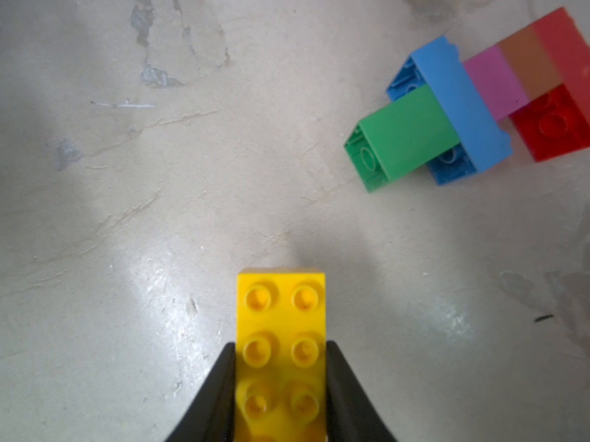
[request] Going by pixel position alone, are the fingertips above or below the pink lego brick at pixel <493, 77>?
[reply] Below
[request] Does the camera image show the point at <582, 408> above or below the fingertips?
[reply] Below
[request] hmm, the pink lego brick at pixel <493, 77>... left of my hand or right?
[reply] Right
